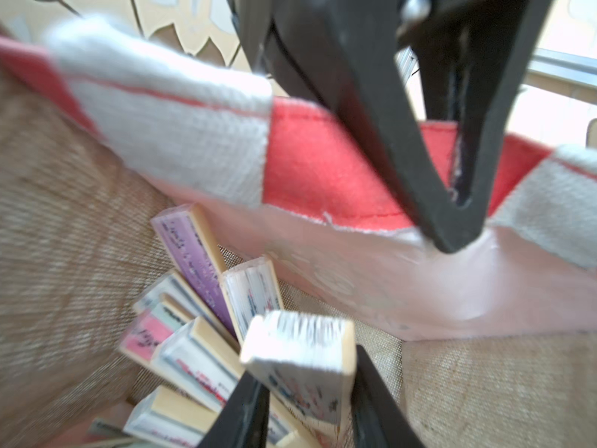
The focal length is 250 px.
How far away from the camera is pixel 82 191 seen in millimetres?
93

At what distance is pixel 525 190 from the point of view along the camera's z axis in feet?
0.28

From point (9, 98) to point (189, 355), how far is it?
0.12 metres

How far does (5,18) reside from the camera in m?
0.34

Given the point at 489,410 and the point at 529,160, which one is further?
the point at 489,410

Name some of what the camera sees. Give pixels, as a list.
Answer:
- folding fans (297, 364)

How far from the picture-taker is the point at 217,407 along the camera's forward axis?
150 mm

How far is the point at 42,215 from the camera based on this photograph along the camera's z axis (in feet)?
0.27

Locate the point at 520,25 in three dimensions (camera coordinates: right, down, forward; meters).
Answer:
(0.055, -0.046, 0.060)

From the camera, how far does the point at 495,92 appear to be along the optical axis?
0.220 ft

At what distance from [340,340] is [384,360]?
210 millimetres

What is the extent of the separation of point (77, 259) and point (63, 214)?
0.079ft

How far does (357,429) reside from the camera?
84 mm

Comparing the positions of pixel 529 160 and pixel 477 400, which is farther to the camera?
pixel 477 400

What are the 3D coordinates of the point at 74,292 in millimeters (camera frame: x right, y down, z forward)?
(-96, 27, 111)

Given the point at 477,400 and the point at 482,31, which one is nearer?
the point at 482,31

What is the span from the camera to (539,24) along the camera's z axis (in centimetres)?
6.1

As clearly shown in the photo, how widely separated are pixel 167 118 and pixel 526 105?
59.6 cm
